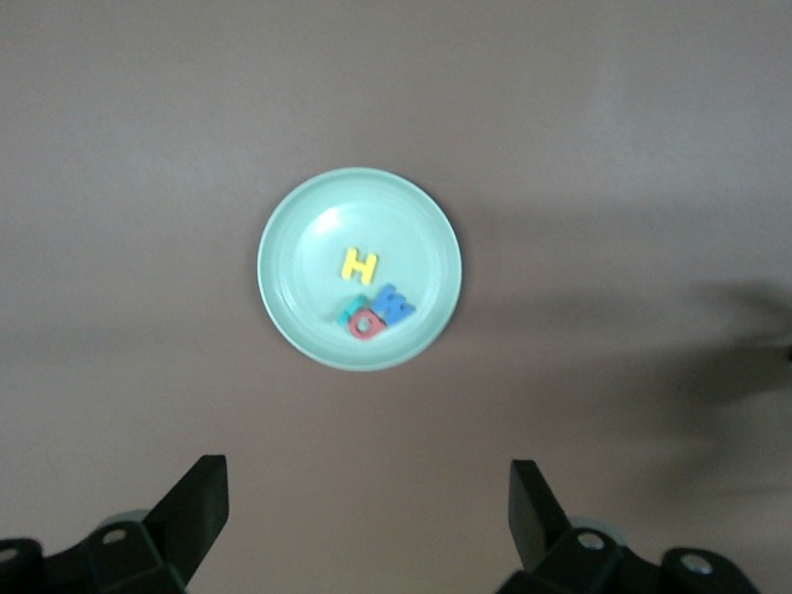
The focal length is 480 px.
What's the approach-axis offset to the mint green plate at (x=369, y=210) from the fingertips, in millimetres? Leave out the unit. 327
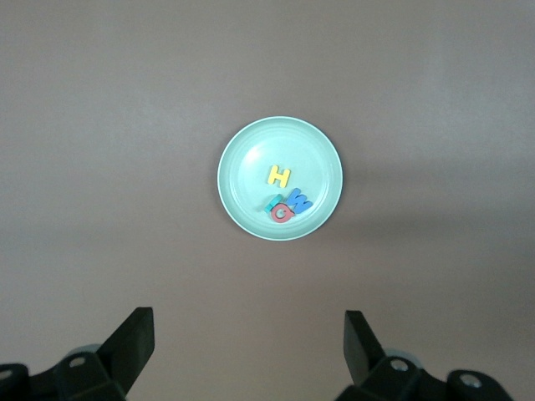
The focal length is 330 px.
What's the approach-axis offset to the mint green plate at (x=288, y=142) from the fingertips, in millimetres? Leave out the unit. 376
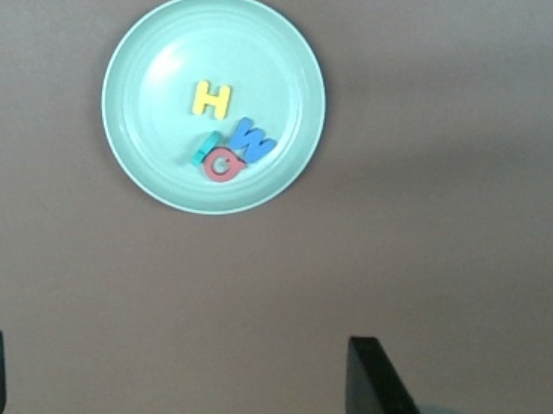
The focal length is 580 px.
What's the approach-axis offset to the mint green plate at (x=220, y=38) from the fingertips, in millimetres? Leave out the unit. 380
